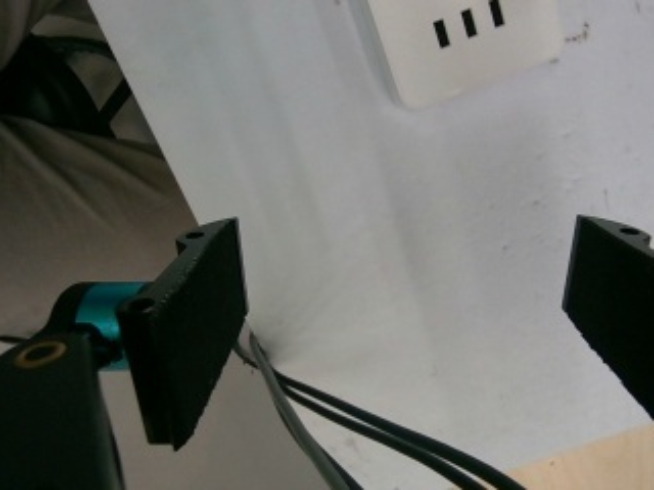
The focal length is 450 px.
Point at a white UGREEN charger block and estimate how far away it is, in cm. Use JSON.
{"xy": [456, 43], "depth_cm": 21.5}
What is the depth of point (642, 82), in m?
0.252
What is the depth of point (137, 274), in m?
0.403
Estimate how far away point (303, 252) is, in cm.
27.3
